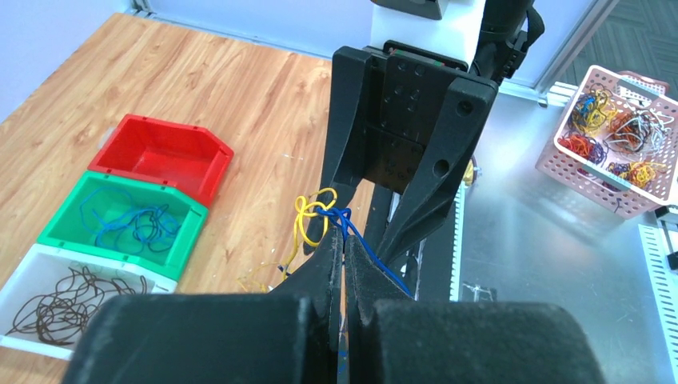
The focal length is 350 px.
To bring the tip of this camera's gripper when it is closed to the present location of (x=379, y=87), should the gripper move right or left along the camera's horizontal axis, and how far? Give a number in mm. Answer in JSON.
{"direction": "right", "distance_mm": 20}

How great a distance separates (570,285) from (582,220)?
0.14 metres

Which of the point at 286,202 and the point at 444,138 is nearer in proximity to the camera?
the point at 444,138

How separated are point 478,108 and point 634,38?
3030 mm

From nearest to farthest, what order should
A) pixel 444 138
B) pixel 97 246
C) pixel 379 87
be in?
1. pixel 444 138
2. pixel 379 87
3. pixel 97 246

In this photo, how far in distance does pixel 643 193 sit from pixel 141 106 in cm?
94.5

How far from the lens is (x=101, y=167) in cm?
52.0

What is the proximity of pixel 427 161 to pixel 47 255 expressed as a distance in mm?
523

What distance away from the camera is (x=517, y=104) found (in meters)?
0.79

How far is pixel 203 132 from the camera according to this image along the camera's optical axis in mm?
575

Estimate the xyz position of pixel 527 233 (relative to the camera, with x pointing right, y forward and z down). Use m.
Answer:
(0.328, 0.619, 0.068)

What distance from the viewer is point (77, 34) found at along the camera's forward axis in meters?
0.74

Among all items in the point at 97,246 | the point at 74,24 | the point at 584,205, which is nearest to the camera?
the point at 97,246

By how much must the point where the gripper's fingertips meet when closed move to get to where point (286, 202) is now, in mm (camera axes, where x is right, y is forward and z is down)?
(-102, 459, -7)

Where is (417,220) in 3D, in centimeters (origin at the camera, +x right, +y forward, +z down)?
(4.2, 19.9, 1.4)

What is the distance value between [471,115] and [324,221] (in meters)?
0.09

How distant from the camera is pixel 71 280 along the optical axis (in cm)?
49.7

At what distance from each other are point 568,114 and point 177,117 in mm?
768

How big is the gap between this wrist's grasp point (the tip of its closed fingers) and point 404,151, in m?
0.09

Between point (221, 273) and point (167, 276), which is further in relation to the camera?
point (221, 273)

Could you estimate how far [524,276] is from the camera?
575 mm

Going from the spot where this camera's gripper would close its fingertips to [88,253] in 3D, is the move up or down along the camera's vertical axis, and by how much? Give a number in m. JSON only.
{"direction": "down", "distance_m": 0.058}

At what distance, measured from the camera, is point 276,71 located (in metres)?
0.77

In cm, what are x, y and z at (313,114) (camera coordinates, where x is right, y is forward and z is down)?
(-6.5, 71.7, -16.7)

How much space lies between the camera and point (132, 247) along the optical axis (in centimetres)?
53.6

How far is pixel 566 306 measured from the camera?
1.827 feet

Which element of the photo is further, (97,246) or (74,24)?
(74,24)
